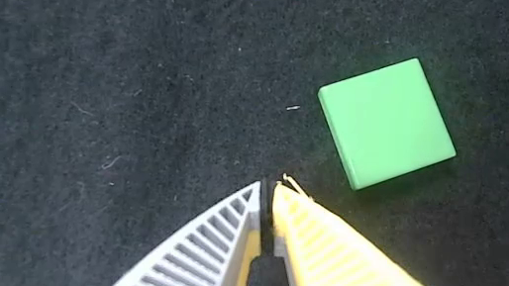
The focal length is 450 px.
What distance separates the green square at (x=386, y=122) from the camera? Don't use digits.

six inches

